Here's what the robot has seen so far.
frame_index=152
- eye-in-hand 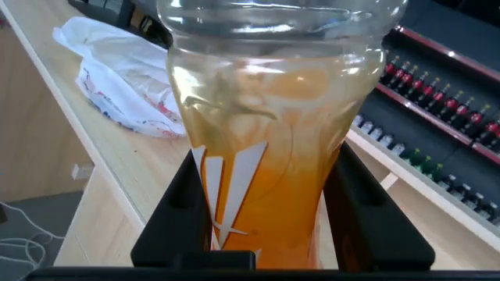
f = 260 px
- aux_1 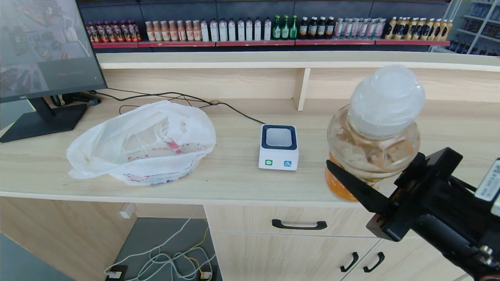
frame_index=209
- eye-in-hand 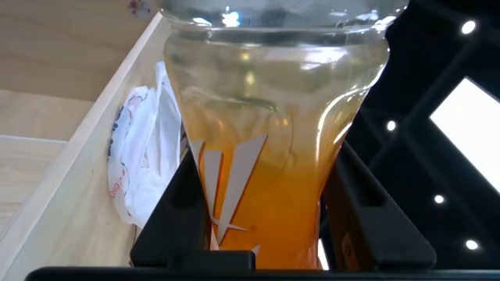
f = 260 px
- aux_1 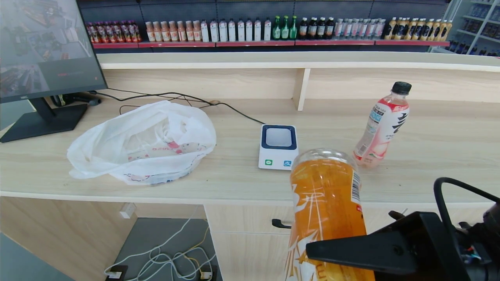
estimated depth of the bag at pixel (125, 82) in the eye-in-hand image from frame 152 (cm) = 44.0
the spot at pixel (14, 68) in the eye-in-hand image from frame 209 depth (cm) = 97.2
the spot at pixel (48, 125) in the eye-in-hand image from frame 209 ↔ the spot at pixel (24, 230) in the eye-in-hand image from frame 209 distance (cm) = 77.6
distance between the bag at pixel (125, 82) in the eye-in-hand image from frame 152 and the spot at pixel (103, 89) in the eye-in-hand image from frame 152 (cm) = 3.6
